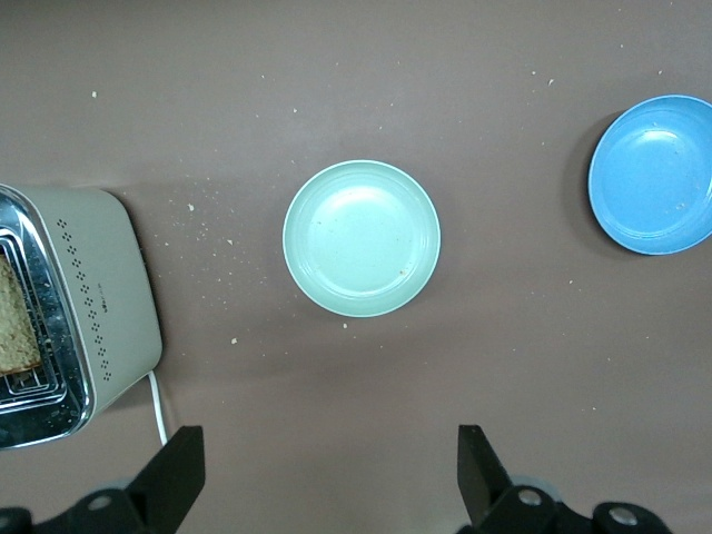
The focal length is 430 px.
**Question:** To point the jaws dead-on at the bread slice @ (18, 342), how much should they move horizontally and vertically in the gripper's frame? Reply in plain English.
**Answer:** The gripper should go 29.8 centimeters to the left and 2.1 centimeters down.

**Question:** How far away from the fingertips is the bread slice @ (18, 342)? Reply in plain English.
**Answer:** It's 37.0 centimeters.

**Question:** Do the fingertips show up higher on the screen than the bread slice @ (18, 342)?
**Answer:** No.

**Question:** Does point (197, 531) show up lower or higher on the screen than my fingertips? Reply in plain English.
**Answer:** In the image, point (197, 531) appears lower than the fingertips.

